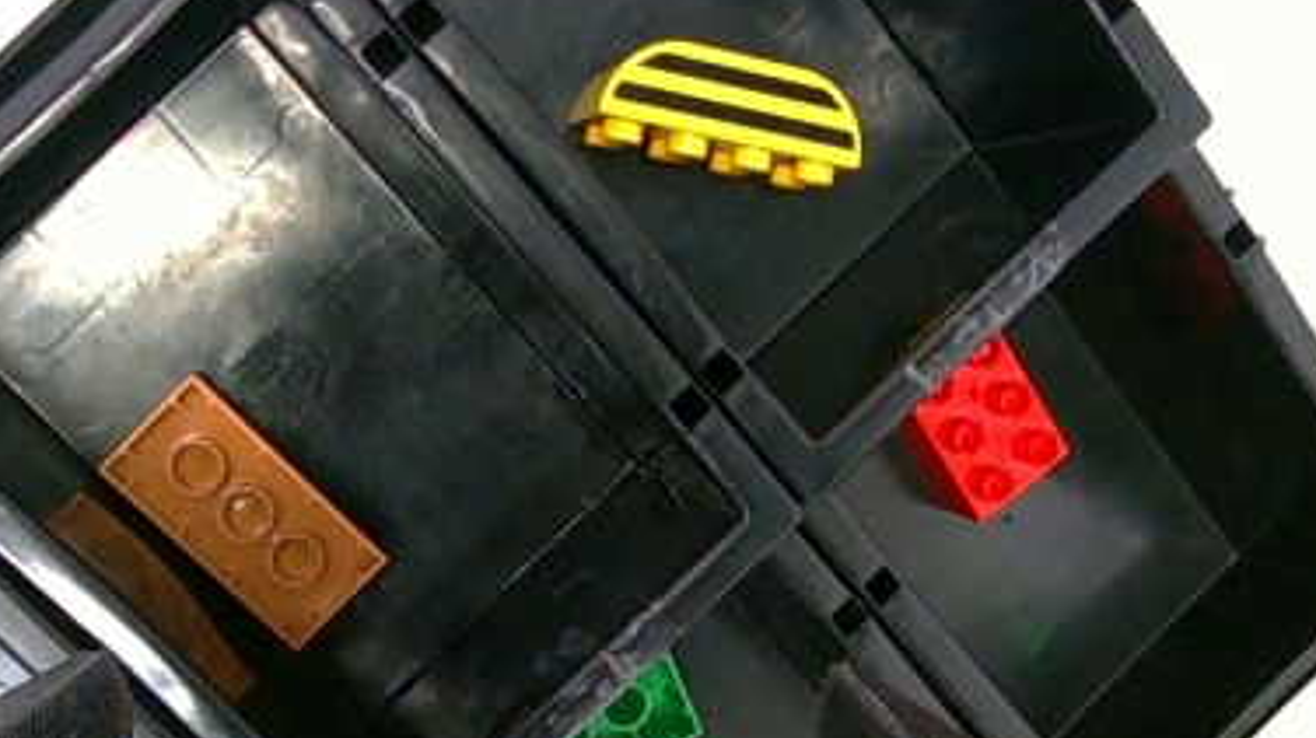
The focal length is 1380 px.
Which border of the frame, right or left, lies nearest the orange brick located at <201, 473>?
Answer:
left
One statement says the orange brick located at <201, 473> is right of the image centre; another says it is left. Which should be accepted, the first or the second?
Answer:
the second
